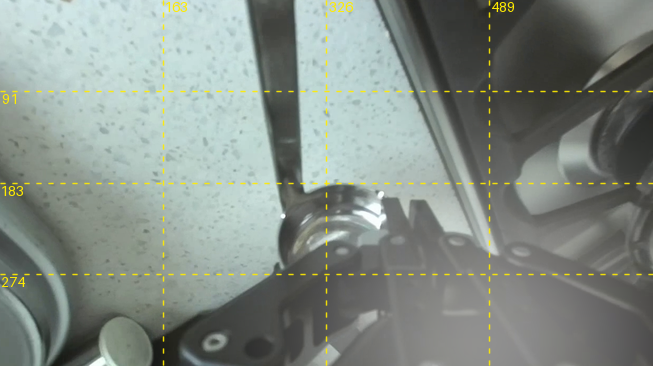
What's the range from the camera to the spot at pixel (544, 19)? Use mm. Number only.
227
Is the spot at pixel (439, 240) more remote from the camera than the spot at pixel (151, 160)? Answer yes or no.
no
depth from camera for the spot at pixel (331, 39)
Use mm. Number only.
169
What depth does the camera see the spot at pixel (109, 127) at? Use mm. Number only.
162
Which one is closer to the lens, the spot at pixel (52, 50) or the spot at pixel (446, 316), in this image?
spot at pixel (446, 316)
